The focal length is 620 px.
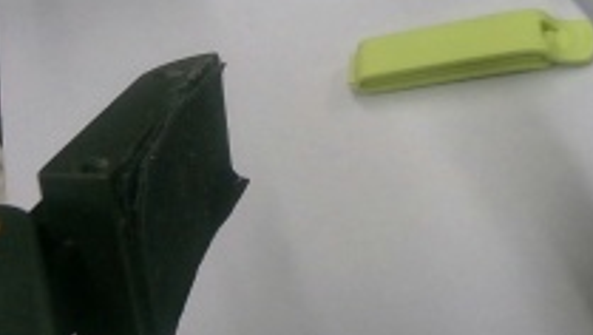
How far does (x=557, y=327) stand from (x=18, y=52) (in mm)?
219

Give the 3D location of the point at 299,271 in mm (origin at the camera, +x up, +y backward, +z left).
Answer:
(-26, -161, -1)

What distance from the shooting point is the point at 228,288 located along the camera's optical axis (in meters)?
0.168

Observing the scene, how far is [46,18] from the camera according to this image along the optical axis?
0.255 metres

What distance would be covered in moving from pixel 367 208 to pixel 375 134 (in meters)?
0.021

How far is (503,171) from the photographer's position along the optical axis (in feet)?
0.479

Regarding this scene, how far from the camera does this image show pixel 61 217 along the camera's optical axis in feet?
0.233

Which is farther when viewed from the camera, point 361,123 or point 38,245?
point 361,123

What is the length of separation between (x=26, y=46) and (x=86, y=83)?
1.67 inches

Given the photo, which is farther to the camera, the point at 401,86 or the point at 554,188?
the point at 401,86

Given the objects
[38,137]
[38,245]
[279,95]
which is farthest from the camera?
[38,137]

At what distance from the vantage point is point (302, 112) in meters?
0.181

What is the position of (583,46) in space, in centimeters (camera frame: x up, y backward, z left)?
(3.0, -14.5, -7.2)

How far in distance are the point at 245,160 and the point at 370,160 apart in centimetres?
3.9

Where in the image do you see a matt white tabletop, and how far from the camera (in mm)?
[435,308], 141 mm

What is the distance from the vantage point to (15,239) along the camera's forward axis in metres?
0.070

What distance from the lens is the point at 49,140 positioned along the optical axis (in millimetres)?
223

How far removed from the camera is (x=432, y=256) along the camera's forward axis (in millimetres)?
146
